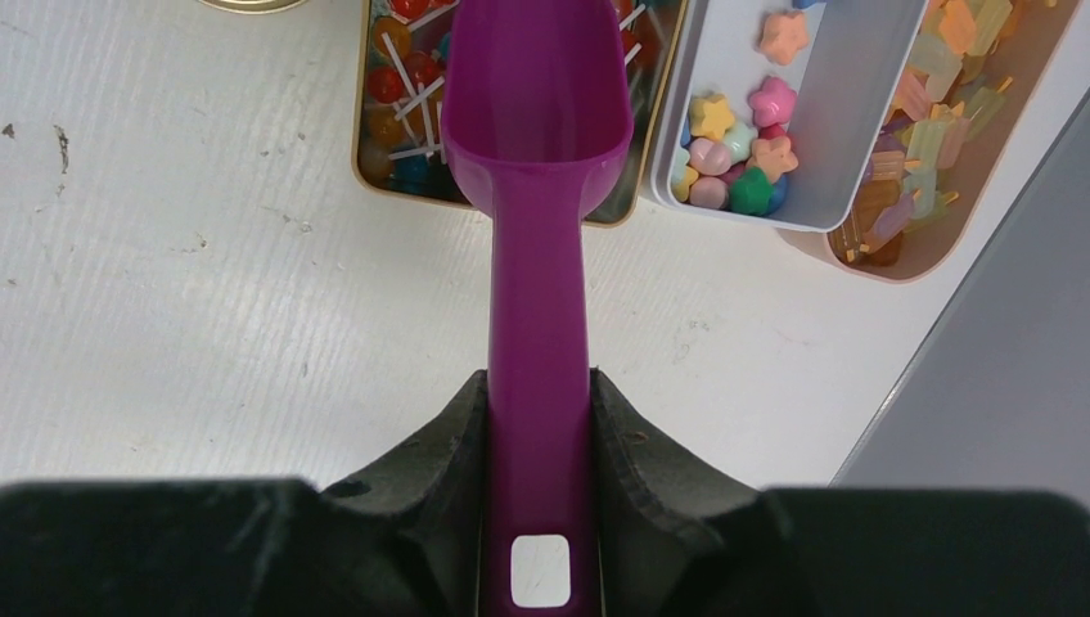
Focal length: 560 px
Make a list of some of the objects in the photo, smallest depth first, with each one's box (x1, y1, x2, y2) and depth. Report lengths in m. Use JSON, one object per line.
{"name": "red lollipop", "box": [366, 67, 404, 104], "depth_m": 0.212}
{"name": "red lollipop", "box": [402, 51, 441, 86], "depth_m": 0.215}
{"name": "yellow star bead", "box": [690, 94, 735, 141], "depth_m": 0.265}
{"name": "green bead", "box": [729, 167, 774, 216], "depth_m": 0.267}
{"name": "pink bead", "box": [689, 138, 731, 176], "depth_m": 0.267}
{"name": "pink bead", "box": [689, 177, 729, 210], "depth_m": 0.273}
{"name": "translucent plastic popsicle", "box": [907, 33, 960, 76], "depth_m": 0.274}
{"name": "pink bead", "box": [748, 77, 797, 127], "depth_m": 0.274}
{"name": "translucent plastic popsicle", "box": [895, 69, 932, 121], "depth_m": 0.282}
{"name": "translucent plastic popsicle", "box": [906, 118, 951, 170], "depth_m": 0.291}
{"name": "translucent plastic popsicle", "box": [965, 77, 1013, 141], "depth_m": 0.295}
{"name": "translucent plastic popsicle", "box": [936, 118, 970, 170], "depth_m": 0.299}
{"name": "translucent plastic popsicle", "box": [862, 194, 915, 252], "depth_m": 0.300}
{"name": "translucent plastic popsicle", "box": [902, 168, 937, 220], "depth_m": 0.302}

